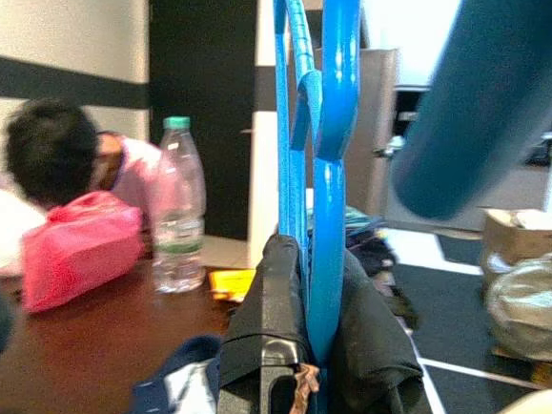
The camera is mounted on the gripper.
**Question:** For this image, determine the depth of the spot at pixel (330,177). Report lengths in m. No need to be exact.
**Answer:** roughly 0.07 meters

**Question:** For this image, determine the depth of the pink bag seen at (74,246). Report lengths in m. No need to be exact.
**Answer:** roughly 0.53 meters

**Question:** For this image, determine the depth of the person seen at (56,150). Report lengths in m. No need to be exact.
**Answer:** roughly 0.76 meters

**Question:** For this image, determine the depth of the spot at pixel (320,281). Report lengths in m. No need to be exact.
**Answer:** roughly 0.07 meters

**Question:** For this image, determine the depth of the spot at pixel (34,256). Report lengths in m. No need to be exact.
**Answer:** roughly 0.50 meters

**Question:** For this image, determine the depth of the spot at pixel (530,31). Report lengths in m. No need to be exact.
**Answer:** roughly 0.07 meters

